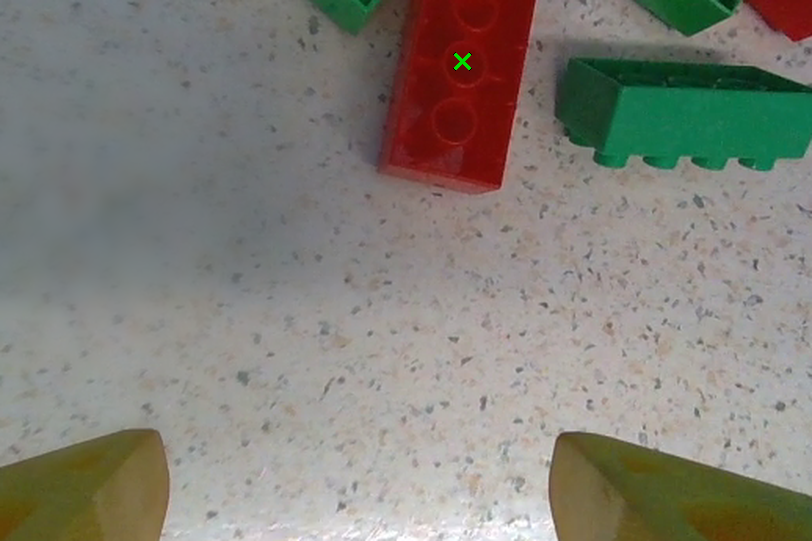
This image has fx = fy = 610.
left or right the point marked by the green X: right
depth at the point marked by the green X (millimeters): 167
